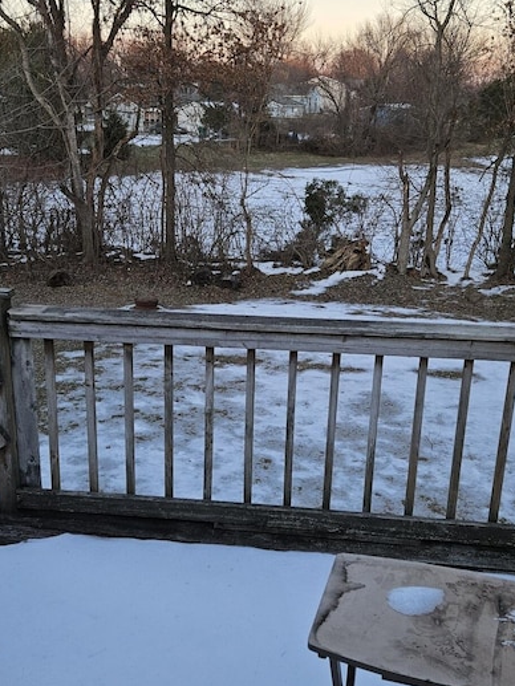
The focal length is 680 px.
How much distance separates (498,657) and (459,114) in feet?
30.5

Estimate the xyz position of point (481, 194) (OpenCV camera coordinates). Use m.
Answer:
(4.76, -3.17, 14.30)

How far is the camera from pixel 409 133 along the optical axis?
9897mm

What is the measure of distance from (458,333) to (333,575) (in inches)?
45.4

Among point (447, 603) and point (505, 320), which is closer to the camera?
point (447, 603)

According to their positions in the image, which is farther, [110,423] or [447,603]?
[110,423]

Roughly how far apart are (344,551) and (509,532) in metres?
0.63

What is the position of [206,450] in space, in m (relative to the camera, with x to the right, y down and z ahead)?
(-0.20, 0.42, 2.65)

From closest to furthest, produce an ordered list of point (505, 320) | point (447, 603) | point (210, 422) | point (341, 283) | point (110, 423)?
1. point (447, 603)
2. point (210, 422)
3. point (110, 423)
4. point (505, 320)
5. point (341, 283)

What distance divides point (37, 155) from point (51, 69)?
1.29 metres

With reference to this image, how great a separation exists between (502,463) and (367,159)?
1118cm

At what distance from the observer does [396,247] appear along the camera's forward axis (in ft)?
35.2

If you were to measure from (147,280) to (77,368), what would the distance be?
375 cm

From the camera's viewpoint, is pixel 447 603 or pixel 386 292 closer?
pixel 447 603

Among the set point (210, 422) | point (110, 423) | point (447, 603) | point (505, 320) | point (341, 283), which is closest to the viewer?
point (447, 603)

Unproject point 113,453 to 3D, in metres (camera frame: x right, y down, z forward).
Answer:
(-0.94, 0.72, 4.43)

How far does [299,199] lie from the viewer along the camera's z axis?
1137 cm

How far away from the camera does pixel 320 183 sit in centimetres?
1132

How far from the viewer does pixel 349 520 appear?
264cm

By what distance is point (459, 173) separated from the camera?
621 inches

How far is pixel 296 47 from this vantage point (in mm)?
10173

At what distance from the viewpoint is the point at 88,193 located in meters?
9.96

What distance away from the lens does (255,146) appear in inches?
446
